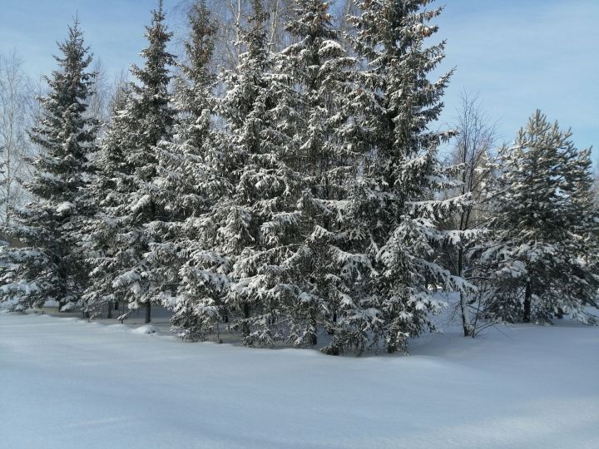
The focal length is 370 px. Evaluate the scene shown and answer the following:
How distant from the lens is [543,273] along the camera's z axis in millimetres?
16547

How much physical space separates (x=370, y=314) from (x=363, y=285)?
1115 millimetres

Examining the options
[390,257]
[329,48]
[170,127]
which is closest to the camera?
[390,257]

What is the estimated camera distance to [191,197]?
12266mm

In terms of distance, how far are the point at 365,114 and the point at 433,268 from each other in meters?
4.99

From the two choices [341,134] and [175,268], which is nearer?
[341,134]

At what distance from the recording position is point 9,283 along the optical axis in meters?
17.9

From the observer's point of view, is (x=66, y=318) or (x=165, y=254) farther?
(x=66, y=318)

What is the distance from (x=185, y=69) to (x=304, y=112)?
511 centimetres

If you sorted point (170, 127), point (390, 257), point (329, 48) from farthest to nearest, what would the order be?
point (170, 127), point (329, 48), point (390, 257)

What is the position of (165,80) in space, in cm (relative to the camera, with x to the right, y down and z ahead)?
(-563, -605, 1562)

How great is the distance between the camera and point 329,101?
12.7m

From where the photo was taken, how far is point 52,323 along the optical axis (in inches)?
568

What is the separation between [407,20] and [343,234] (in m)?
6.71

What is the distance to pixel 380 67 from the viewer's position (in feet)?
38.2

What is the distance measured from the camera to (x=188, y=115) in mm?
14789

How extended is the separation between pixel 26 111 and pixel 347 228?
3149 cm

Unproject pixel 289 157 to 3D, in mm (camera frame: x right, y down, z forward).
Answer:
(-303, -2124, 11820)

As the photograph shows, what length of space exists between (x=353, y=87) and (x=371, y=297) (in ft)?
20.3

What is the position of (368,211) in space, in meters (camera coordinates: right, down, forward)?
(2.01, -0.38, 10.93)

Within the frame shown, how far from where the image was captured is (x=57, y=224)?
17.0m

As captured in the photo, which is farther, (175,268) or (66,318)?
(66,318)

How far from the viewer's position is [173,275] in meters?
12.9
